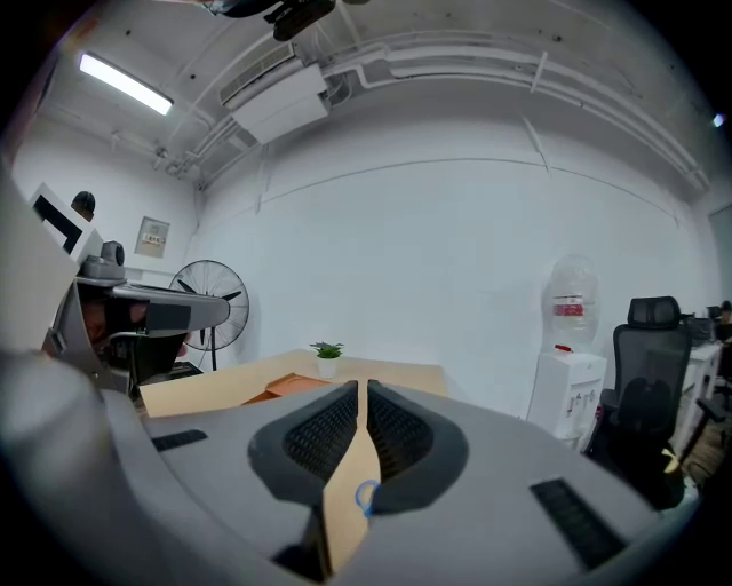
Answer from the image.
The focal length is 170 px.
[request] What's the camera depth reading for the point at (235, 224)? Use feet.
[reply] 5.1 feet
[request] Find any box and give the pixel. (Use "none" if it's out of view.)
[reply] (300, 386)
